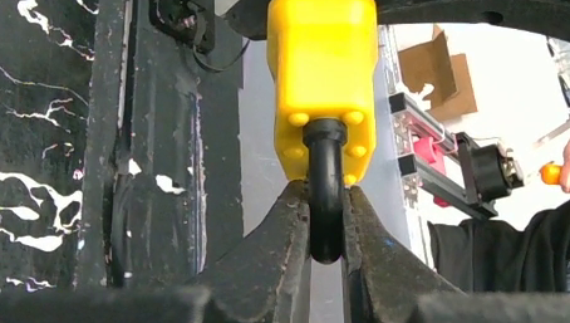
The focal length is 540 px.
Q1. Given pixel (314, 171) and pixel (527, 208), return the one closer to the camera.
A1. pixel (314, 171)

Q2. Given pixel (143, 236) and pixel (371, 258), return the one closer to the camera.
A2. pixel (371, 258)

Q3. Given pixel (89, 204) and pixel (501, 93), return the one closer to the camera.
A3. pixel (89, 204)

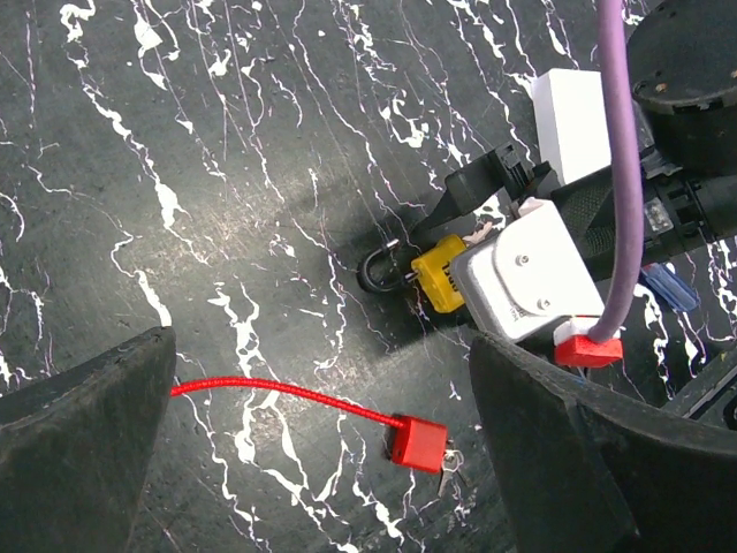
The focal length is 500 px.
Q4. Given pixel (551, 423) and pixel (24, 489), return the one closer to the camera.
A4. pixel (24, 489)

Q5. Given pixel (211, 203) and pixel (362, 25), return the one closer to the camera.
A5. pixel (211, 203)

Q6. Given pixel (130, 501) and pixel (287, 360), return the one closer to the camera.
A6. pixel (130, 501)

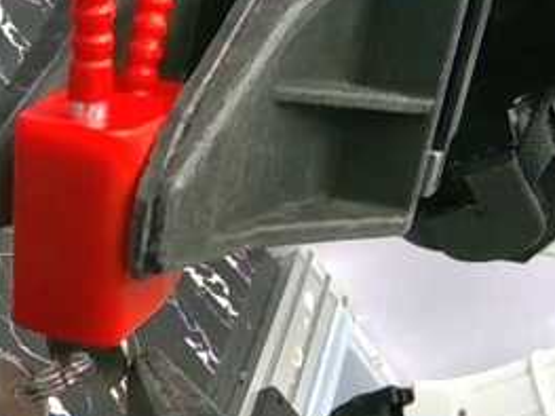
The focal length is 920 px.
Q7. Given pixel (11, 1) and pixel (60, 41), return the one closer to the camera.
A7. pixel (60, 41)

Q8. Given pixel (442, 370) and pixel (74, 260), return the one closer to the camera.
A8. pixel (74, 260)

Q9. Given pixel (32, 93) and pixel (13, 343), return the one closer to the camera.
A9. pixel (32, 93)

